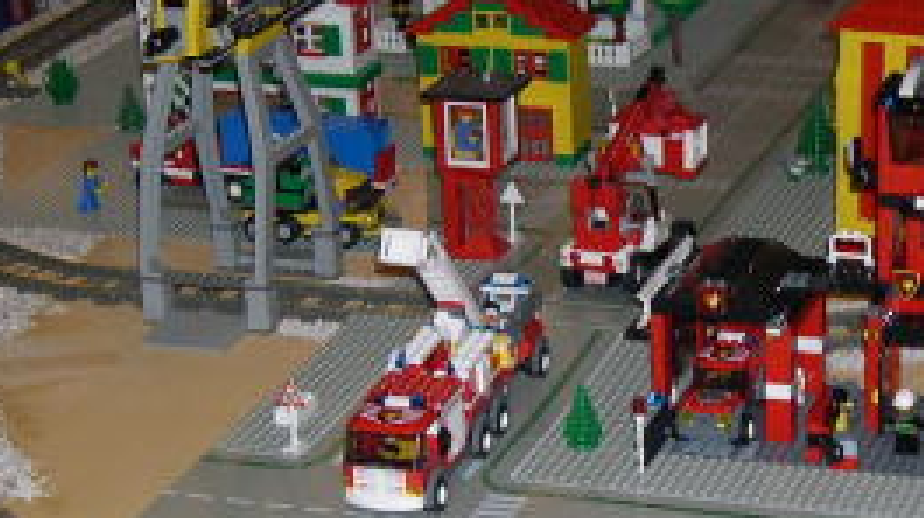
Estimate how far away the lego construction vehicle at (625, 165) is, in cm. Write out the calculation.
Edges: (683, 97), (568, 287)
Real span ≈ 16.5 cm
Span in the image = √((683 − 568)² + (287 − 97)²) = 222 px
Focal length ≈ 2710 px
Depth = focal length × real span / span in the image = 2710 × 16.5 / 222 = 201.4 cm
